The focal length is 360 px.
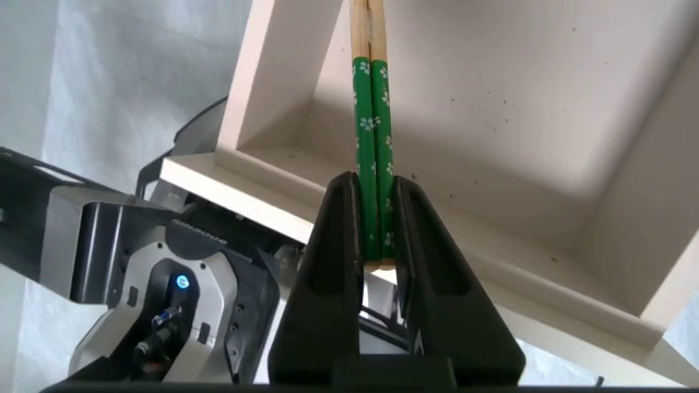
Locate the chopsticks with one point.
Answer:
[369,131]

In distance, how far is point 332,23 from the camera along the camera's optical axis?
379 millimetres

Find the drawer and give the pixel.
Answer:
(524, 131)

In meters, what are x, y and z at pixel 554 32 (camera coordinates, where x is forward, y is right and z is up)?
(0.347, 0.202, 0.161)

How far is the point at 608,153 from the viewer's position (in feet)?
1.156

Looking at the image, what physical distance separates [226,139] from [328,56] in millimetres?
170

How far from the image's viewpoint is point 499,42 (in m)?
0.361

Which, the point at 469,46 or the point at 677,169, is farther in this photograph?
the point at 469,46

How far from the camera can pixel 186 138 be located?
62.0 centimetres

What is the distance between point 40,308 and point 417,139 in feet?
4.674

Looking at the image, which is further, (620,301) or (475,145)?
(475,145)

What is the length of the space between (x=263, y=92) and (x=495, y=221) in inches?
10.84

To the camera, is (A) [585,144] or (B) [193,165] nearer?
(B) [193,165]

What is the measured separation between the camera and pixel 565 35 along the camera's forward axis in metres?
0.346

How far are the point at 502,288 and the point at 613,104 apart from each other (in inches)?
9.78

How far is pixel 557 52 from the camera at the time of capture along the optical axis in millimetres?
350

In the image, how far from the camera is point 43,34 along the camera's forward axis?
0.875 m

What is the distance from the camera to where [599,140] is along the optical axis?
356 mm

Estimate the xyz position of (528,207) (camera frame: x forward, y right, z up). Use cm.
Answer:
(38.3, 19.3, -1.3)
